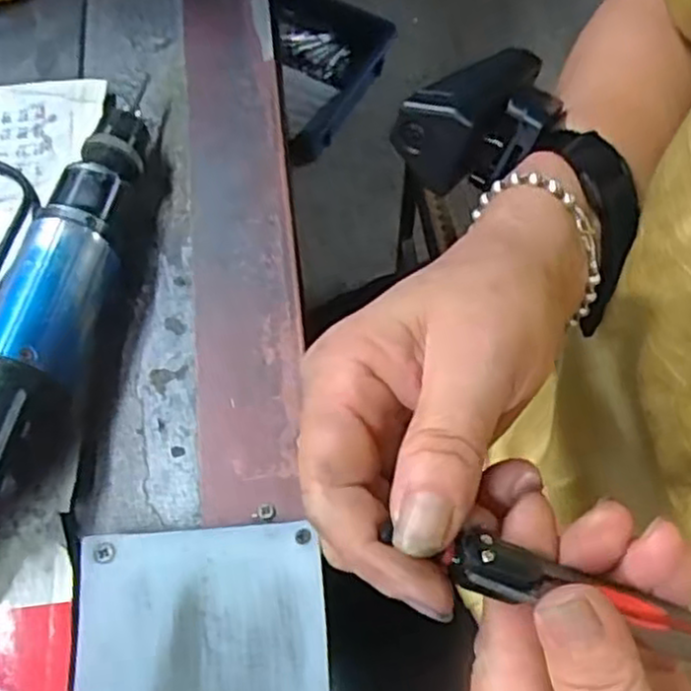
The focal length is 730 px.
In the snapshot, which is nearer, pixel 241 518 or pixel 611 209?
pixel 611 209

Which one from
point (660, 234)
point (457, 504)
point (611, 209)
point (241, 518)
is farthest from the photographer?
point (241, 518)

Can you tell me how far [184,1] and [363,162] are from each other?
0.793 m

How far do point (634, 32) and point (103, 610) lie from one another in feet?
1.030

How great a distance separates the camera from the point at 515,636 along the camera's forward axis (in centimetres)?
18.7

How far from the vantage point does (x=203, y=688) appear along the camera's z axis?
0.257 meters

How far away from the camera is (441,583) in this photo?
0.580 feet

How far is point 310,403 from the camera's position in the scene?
0.198 metres

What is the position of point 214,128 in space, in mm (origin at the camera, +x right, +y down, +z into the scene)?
(-68, -111, 403)

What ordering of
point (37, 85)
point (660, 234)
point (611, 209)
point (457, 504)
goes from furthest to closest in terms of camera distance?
point (37, 85) > point (611, 209) > point (660, 234) > point (457, 504)

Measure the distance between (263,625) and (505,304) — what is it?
154 mm

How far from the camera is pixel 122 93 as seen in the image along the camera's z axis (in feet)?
1.368

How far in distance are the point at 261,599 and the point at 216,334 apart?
4.97 inches

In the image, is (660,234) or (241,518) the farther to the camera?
(241,518)

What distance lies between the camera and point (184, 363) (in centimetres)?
33.6

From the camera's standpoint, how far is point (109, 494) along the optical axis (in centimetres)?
30.5

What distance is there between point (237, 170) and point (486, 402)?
237 millimetres

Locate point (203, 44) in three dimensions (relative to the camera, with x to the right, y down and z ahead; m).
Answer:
(-0.078, -0.163, 0.430)

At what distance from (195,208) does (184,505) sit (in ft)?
0.509

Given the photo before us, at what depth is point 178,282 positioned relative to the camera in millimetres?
357

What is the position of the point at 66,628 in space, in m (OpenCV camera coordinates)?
(-0.107, 0.109, 0.272)

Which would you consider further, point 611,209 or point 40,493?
point 40,493

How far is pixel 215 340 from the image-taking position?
1.115ft
